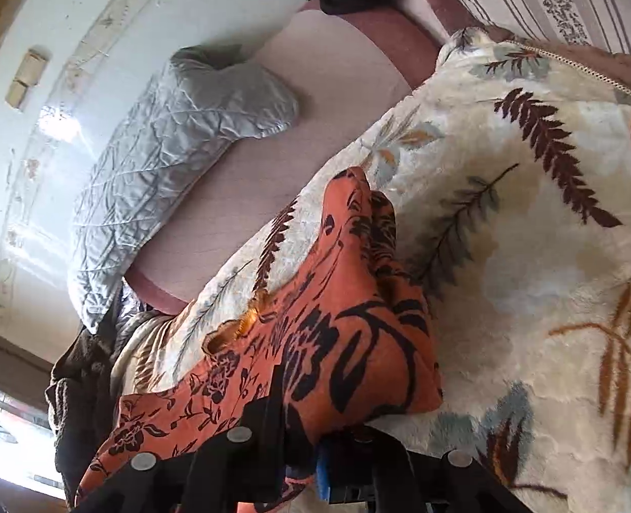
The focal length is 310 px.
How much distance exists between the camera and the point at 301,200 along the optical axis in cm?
49.2

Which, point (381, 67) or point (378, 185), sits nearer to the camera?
point (378, 185)

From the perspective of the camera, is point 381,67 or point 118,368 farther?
point 118,368

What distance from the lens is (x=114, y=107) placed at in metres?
0.604

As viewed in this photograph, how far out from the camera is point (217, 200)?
52.7cm

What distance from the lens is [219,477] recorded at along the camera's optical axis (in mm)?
54

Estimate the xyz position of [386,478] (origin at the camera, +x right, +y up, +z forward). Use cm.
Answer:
(1.8, -5.1, 5.8)

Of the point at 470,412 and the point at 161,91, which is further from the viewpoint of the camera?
the point at 161,91

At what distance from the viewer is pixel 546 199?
0.693ft

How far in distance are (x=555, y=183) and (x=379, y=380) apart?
0.845 feet

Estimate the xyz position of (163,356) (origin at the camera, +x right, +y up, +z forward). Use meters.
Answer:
(-0.307, -0.197, 0.554)

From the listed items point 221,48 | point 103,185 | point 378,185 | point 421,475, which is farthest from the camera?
point 221,48

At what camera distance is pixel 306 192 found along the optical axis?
0.494 m

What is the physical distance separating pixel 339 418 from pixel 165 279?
0.613 metres

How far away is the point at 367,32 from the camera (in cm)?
42.2

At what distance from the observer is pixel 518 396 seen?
157 mm

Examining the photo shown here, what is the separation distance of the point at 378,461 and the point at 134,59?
850 mm

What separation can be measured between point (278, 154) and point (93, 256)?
0.395m

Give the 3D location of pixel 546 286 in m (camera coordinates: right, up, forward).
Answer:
(0.155, -0.015, 0.166)

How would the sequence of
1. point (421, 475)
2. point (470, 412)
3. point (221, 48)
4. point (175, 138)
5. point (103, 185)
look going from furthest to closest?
point (221, 48) → point (103, 185) → point (175, 138) → point (470, 412) → point (421, 475)

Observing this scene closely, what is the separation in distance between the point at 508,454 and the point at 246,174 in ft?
1.682

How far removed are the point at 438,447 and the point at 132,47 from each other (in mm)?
899

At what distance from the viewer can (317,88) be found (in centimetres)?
45.2
